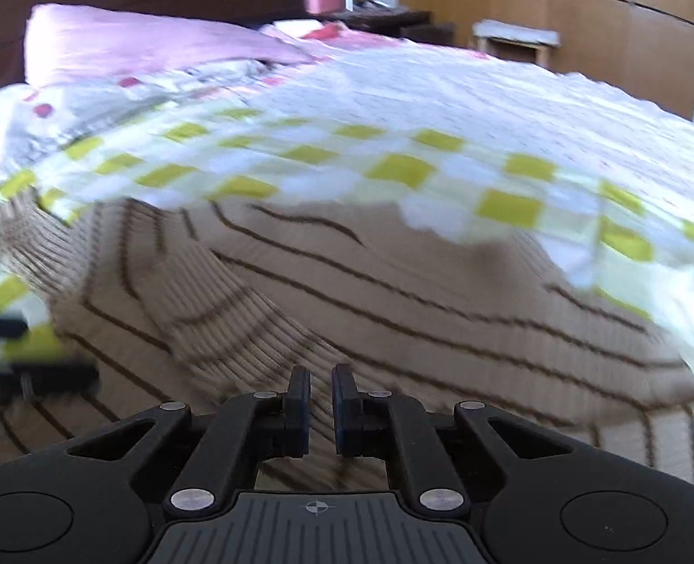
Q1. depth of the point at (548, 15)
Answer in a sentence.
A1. The estimated depth of the point at (548, 15) from the camera is 157.4 cm.

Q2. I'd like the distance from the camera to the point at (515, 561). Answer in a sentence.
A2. The point at (515, 561) is at a depth of 4.3 cm.

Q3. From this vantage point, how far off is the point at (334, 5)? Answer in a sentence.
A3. The point at (334, 5) is at a depth of 133.6 cm.

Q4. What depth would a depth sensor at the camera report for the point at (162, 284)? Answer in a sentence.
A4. The range from the camera to the point at (162, 284) is 26.4 cm.

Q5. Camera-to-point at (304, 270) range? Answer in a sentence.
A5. From the viewpoint of this photo, the point at (304, 270) is 27.8 cm away.

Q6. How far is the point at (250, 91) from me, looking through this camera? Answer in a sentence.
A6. The distance from the camera to the point at (250, 91) is 72.6 cm.

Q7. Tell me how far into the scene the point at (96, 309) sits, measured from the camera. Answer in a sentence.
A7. The point at (96, 309) sits 24.9 cm from the camera.

